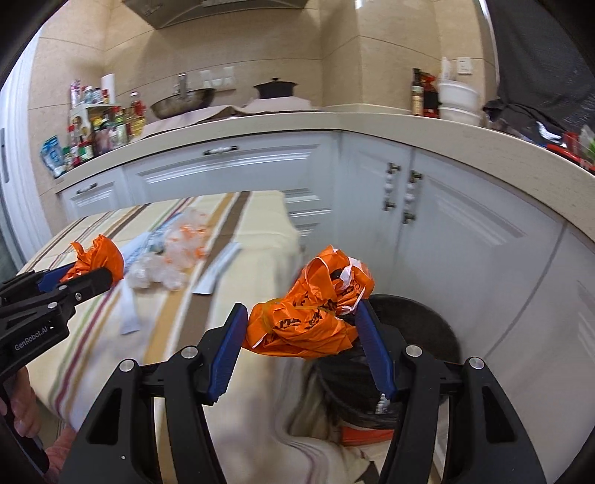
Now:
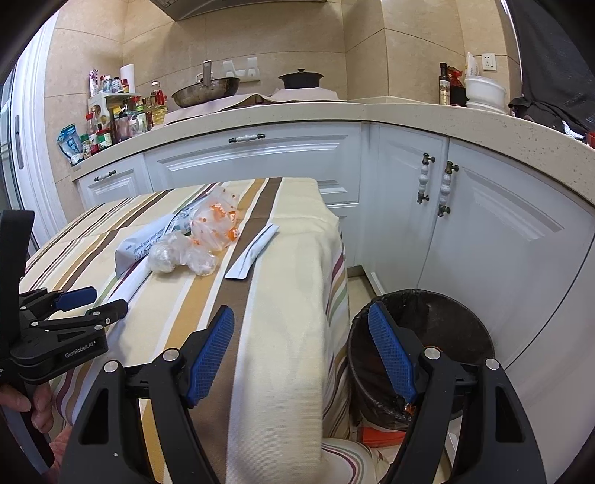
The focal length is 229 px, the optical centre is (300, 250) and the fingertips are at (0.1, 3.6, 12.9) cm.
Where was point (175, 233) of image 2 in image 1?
[149, 254]
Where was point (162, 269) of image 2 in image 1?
[139, 286]
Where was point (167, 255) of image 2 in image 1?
[143, 273]
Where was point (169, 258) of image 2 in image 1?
[145, 276]
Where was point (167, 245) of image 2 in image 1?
[143, 265]
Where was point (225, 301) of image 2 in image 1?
[194, 313]
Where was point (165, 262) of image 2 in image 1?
[142, 279]
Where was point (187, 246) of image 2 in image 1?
[161, 265]
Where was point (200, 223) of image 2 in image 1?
[172, 243]
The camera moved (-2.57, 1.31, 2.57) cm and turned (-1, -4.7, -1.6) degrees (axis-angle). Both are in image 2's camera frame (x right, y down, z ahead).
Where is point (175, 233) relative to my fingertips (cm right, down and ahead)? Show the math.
Same point in image 1: (149, 254)
Lens distortion: too large to triangulate
Depth ~ 20.6 cm
Right of the camera ~ -12.7 cm
Down from the camera ~ -1.7 cm
Offset = (right, down, depth) - fingertips = (-12.7, -1.7, 20.6) - (0.1, 3.6, 12.9) = (-12.8, -5.3, 7.7) cm
Between the fingers? no
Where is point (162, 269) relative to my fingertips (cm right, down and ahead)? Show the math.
Same point in image 1: (139, 286)
Lens distortion: too large to triangulate
Depth ~ 19.7 cm
Right of the camera ~ -13.7 cm
Down from the camera ~ 1.9 cm
Offset = (right, down, depth) - fingertips = (-13.7, 1.9, 19.7) - (0.1, 3.6, 12.9) = (-13.8, -1.7, 6.8) cm
Between the fingers? no
